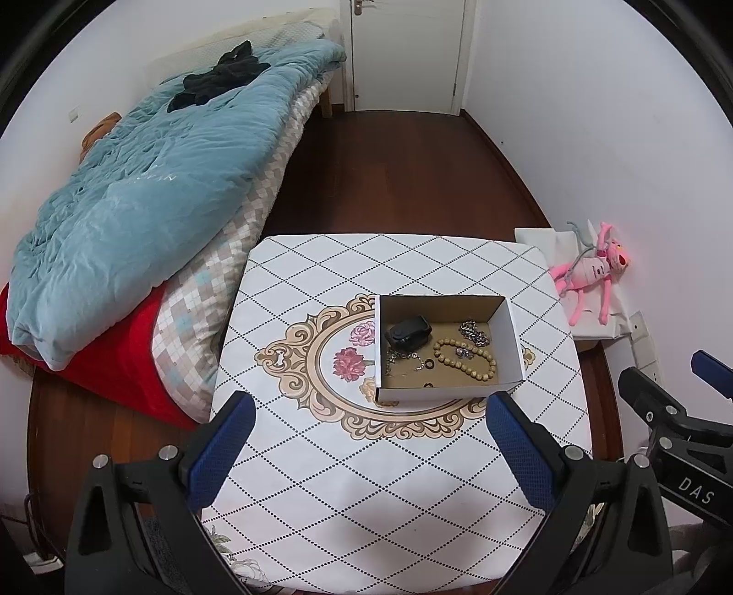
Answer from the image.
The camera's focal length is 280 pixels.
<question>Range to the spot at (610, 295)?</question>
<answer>~64.3 centimetres</answer>
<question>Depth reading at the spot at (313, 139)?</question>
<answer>~150.6 centimetres</answer>
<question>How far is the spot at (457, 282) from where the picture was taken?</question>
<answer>~43.1 centimetres</answer>
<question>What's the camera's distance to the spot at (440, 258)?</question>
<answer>~45.5 centimetres</answer>
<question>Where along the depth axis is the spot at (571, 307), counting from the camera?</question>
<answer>~68.8 centimetres</answer>
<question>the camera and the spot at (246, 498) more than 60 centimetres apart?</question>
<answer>no</answer>
